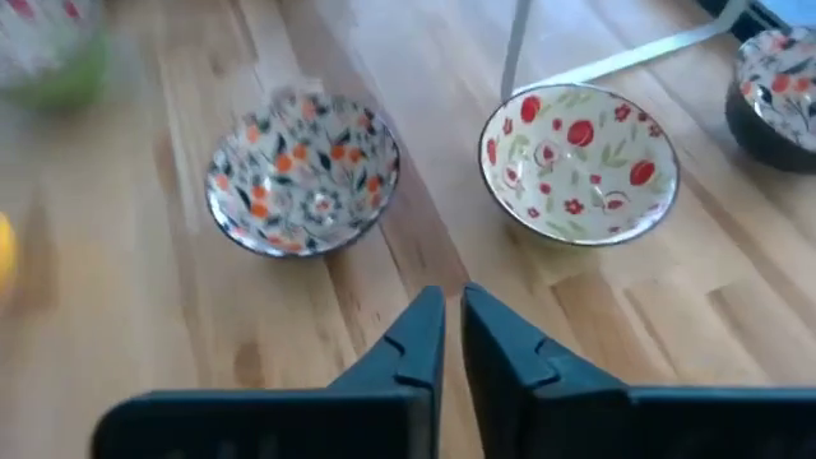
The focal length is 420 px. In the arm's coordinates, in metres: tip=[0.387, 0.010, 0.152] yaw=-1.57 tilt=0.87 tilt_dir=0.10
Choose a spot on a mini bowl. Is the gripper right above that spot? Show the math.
Mini bowl: pixel (304, 166)
Going straight down, the gripper lands at: (462, 389)
Gap right in the image ≈ -0.110 m
Gap up in the image ≈ 0.154 m
Image right, in the arm's axes = (cos(yaw), sin(yaw)) = (cos(-1.57), sin(-1.57)) = (0.001, -1.000)
Image up, in the arm's axes = (-sin(yaw), cos(yaw)) = (1.000, 0.001)
Move = gap right * image right + gap up * image up = -0.110 * (0.001, -1.000) + 0.154 * (1.000, 0.001) = (0.154, 0.110) m
Target = tip + move = (0.387, 0.010) + (0.154, 0.110) = (0.541, 0.120) m
Distance to move = sqrt(0.154^2 + 0.110^2) = 0.189 m
Lined up (within 0.02 m)? 0.189 >= 0.02, so no
